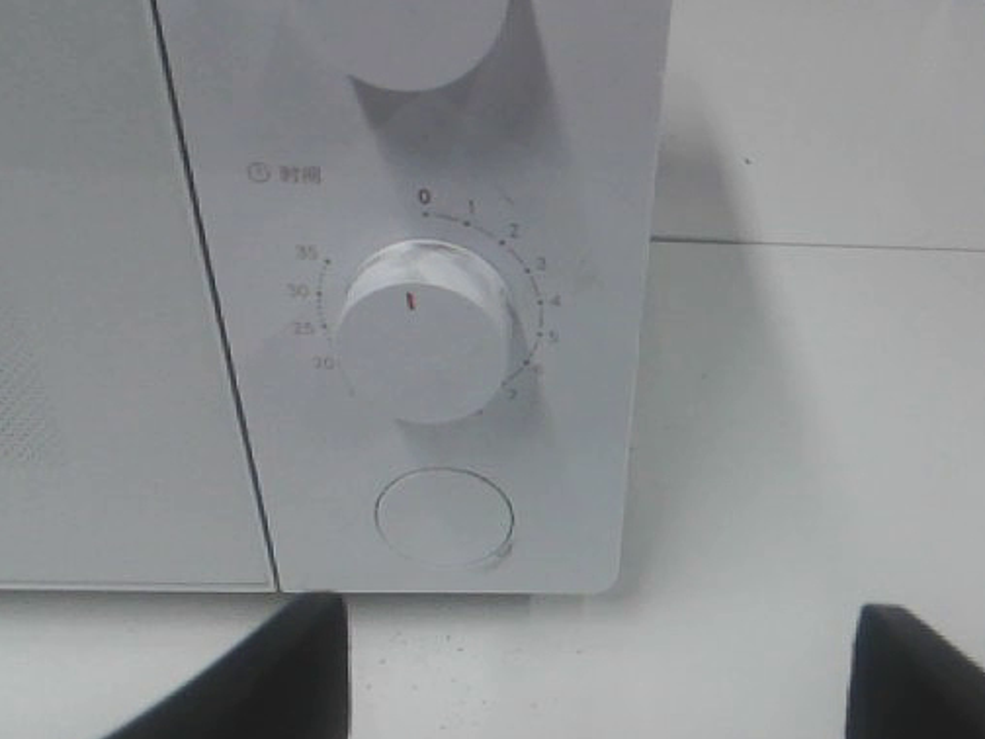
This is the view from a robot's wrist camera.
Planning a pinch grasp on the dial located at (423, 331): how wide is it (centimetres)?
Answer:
It's about 3.5 cm across.
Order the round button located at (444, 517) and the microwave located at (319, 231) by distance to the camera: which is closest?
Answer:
It looks like the microwave is nearer.
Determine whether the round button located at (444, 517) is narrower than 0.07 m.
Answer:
Yes.
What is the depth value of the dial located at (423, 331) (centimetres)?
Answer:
19.6 cm or so.
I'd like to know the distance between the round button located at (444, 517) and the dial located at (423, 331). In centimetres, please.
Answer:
6.5 cm or so.
